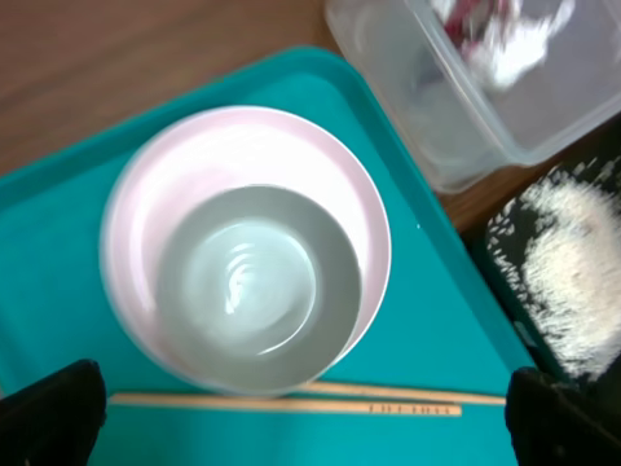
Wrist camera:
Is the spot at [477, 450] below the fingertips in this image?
yes
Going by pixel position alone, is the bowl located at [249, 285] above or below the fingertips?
above
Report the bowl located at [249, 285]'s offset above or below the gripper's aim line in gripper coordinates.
8.4 cm down
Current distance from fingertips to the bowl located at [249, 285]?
19.4 cm
